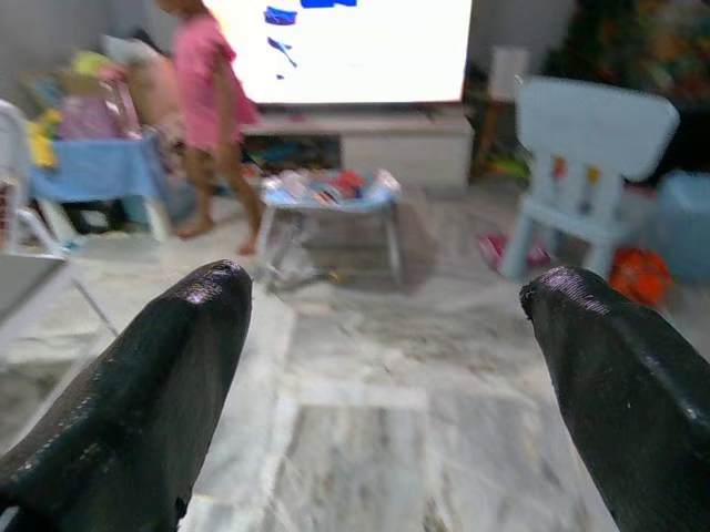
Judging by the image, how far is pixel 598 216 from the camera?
1192 millimetres

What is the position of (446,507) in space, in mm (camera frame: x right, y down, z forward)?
(179, 481, 879)

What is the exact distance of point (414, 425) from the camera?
1.033 metres

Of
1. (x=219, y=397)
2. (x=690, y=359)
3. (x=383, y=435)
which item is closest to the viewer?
(x=690, y=359)

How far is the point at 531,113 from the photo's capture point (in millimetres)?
1191

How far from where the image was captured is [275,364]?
120.2cm

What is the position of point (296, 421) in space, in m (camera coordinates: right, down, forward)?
(-0.135, 0.374, 1.048)

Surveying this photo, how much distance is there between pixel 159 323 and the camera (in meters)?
0.068

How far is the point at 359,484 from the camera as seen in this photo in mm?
921

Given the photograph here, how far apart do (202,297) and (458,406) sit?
108.4 centimetres

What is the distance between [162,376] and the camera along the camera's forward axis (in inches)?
2.49

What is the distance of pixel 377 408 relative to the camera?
107.3 cm

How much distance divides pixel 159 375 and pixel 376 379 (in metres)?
1.125

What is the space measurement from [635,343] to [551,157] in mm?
1280

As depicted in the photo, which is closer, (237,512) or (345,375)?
(237,512)

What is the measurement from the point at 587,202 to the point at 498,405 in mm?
622

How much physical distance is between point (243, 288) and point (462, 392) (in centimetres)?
109.5

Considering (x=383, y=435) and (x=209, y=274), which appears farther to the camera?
(x=383, y=435)

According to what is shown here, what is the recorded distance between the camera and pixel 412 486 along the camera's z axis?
91.6cm

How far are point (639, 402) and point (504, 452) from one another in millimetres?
1025

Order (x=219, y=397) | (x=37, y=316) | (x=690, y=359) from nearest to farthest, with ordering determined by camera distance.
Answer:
1. (x=690, y=359)
2. (x=219, y=397)
3. (x=37, y=316)

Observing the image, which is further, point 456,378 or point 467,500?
point 456,378

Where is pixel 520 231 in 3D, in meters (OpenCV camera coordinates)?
(0.510, -0.092, 1.388)
